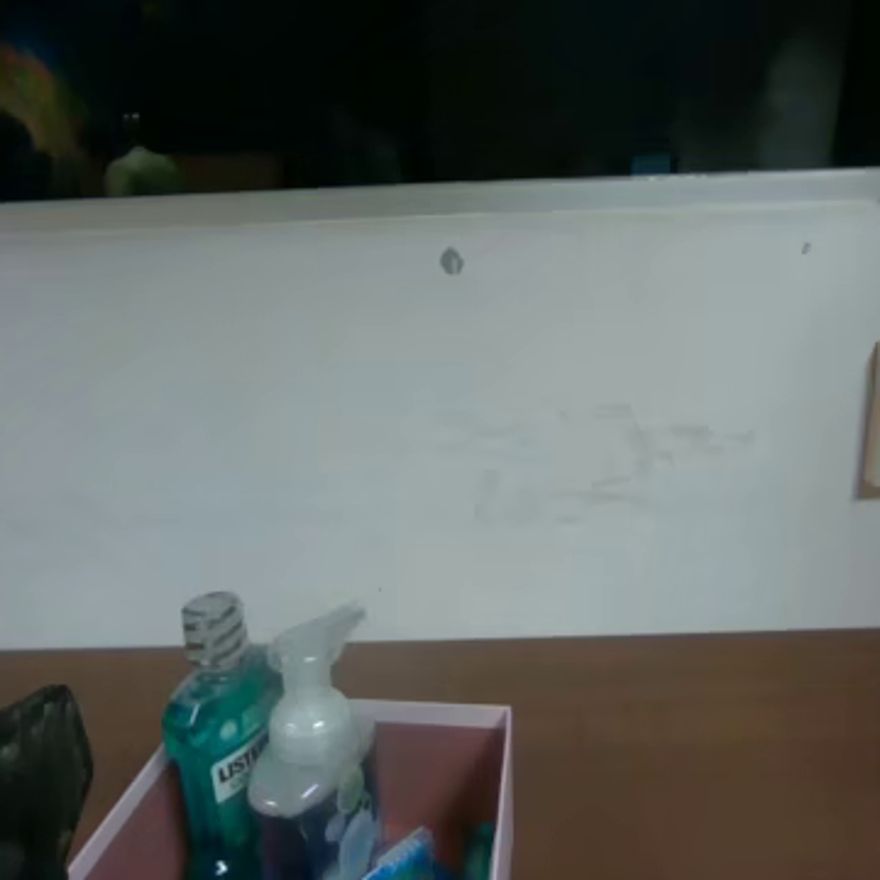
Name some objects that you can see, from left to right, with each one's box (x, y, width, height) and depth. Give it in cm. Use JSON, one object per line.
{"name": "pink storage box", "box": [68, 699, 445, 181], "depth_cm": 47.8}
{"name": "green mouthwash bottle", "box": [161, 592, 118, 288], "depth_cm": 41.4}
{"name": "clear pump bottle", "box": [249, 606, 132, 274], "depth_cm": 39.2}

